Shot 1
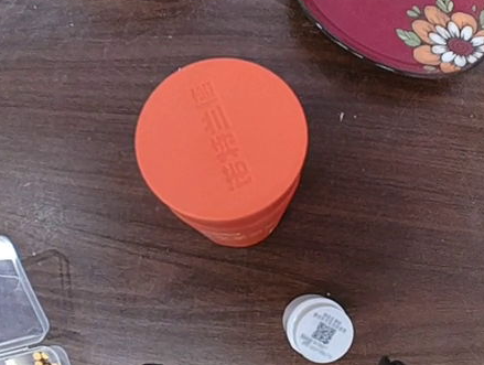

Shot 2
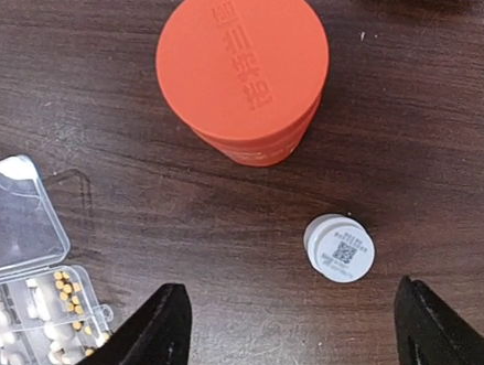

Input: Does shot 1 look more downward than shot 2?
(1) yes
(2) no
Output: 2
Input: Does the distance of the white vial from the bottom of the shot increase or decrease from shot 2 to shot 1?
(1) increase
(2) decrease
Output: 2
